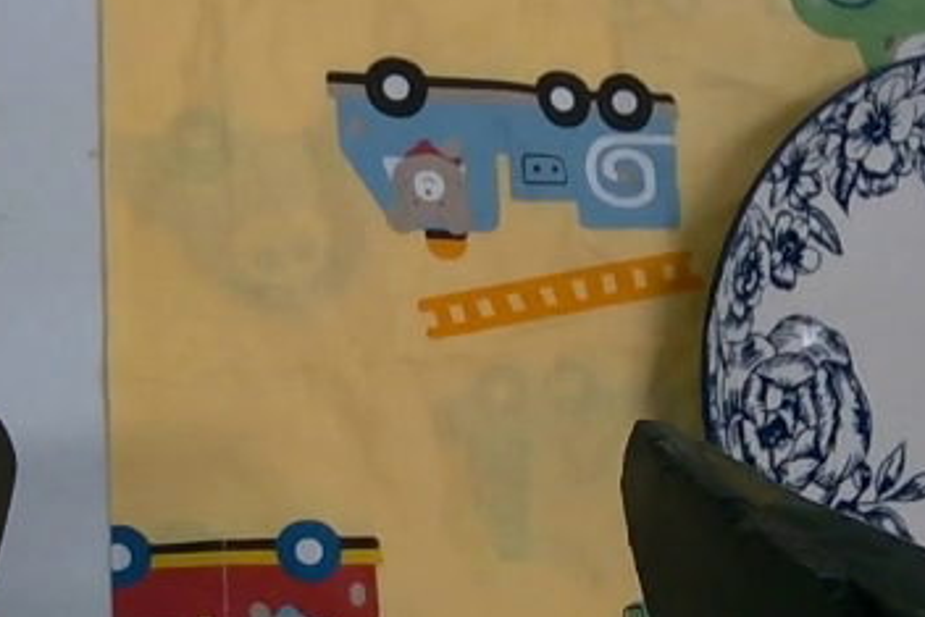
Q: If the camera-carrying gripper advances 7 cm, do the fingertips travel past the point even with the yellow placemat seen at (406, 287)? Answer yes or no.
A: No.
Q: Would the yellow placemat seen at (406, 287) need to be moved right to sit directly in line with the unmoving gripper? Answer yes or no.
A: No.
